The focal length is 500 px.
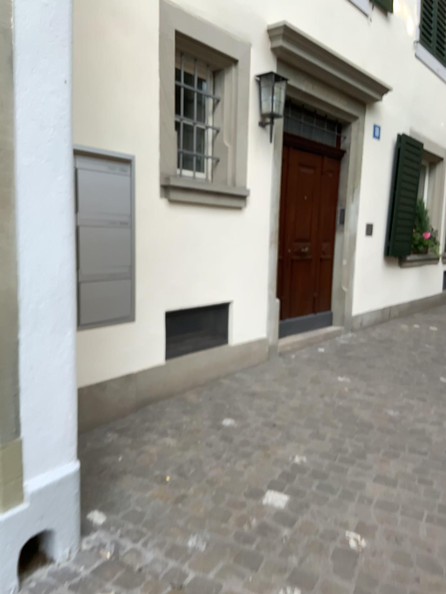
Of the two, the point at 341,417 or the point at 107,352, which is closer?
the point at 107,352

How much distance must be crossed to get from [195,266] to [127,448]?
1394 mm

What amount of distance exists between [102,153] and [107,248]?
547 millimetres

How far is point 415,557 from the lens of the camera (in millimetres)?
2002

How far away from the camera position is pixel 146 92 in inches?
121

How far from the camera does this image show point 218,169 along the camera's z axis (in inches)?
152

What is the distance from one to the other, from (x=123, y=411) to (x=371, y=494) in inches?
61.4

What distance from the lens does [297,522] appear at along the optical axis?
2.19 m

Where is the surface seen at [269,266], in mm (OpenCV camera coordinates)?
(414, -207, 4355)

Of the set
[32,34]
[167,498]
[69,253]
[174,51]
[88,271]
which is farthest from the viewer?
[174,51]

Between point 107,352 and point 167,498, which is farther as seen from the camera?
point 107,352

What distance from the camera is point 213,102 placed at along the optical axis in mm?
3762

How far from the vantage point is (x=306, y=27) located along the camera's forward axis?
14.7 feet

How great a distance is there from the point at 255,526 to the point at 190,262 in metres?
1.92

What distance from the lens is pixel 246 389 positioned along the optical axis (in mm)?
3846

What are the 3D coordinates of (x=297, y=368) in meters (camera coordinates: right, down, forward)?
(0.68, 0.71, 4.53)

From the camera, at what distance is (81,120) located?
2703 mm

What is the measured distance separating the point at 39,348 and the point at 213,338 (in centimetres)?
230

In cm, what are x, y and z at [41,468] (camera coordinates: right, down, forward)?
(-62, 62, 172)

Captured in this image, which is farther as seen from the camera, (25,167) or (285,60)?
(285,60)

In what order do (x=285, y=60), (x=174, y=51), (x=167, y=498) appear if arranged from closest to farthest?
1. (x=167, y=498)
2. (x=174, y=51)
3. (x=285, y=60)

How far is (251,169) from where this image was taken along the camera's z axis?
409cm

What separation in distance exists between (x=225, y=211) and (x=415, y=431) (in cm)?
205
